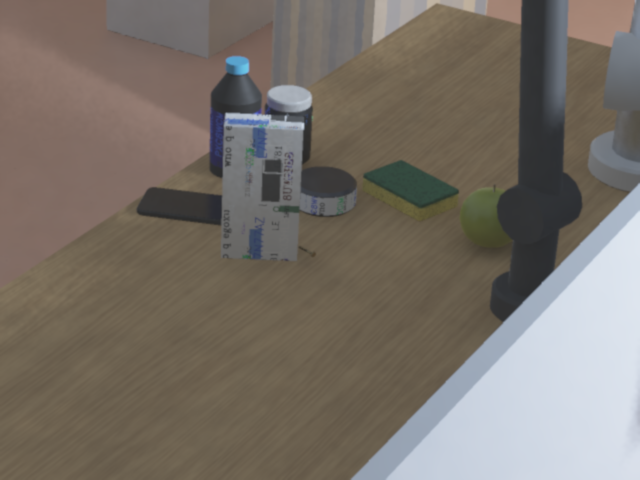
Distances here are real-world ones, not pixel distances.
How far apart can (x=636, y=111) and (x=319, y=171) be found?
0.433 meters

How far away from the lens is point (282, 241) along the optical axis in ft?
7.131

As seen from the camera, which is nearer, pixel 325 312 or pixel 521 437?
pixel 521 437

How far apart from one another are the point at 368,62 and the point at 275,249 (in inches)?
25.32

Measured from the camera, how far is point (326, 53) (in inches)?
142.94

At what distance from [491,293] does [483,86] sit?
2.155ft

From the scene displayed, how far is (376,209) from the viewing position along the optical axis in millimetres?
2318

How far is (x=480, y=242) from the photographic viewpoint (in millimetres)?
2218

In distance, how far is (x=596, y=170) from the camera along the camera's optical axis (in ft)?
7.927

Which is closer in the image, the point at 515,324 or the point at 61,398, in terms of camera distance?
the point at 515,324

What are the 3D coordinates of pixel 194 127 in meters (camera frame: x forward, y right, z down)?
(3.959, -0.280, -0.251)

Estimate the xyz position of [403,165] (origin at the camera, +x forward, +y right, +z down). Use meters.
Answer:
(2.376, 0.112, -0.100)

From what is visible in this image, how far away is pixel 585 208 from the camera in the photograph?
7.705ft

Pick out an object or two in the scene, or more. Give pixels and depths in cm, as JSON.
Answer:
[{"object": "can", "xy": [327, 191], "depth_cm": 227.9}, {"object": "phone", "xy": [181, 205], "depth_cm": 228.4}]

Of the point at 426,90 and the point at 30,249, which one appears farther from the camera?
the point at 30,249

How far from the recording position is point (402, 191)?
90.92 inches

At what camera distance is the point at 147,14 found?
4.332m

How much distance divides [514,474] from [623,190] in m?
0.973
